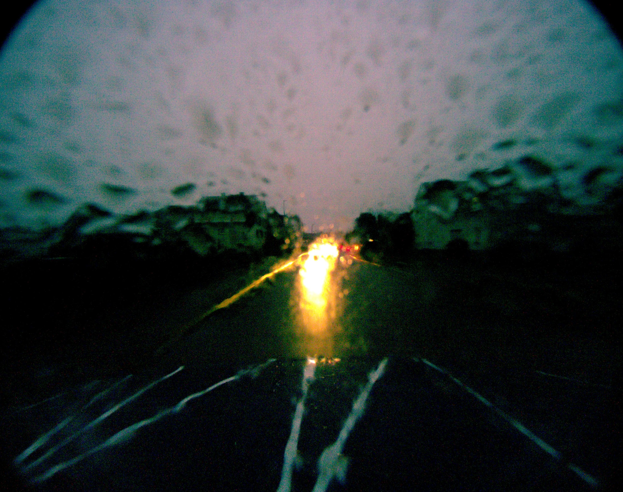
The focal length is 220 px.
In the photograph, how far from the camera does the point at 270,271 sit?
45.5 ft

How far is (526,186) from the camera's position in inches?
682

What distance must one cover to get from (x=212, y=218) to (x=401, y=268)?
93.3 ft

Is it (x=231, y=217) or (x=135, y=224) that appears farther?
(x=135, y=224)

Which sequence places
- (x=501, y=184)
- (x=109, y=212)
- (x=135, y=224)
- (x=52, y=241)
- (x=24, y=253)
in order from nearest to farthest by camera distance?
1. (x=501, y=184)
2. (x=24, y=253)
3. (x=52, y=241)
4. (x=109, y=212)
5. (x=135, y=224)

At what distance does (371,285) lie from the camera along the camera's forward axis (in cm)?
912

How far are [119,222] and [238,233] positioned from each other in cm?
2564

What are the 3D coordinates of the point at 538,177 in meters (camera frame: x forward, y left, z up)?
(16.85, -17.43, 5.47)

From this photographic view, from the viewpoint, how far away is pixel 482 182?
20206mm

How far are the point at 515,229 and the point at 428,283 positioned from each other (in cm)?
1375

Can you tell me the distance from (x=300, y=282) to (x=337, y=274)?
3284 millimetres

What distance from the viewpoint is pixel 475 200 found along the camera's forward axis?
23.5m

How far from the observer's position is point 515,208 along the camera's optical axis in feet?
56.9

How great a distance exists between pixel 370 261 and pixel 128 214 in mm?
49042

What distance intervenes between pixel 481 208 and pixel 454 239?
4.74 meters

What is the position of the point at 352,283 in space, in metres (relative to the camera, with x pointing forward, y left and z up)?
(9.74, -1.77, -1.54)

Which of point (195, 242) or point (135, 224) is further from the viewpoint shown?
point (135, 224)

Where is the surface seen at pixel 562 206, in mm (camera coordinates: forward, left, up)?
(16830, -19227, 3187)

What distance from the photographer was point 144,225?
149 feet

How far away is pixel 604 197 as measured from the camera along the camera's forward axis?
26479 millimetres

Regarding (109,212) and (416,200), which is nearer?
(416,200)

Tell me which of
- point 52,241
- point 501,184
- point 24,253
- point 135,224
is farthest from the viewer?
point 135,224

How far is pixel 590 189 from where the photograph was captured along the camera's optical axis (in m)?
26.9
